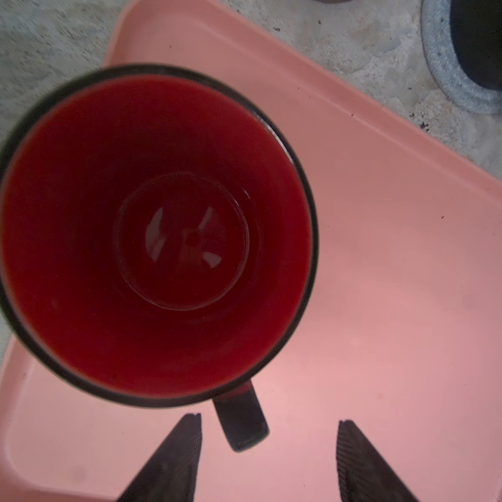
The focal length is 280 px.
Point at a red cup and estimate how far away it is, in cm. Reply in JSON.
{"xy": [148, 234], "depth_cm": 15.4}
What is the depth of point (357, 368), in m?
0.200
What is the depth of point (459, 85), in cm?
19.5
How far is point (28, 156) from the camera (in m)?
0.072
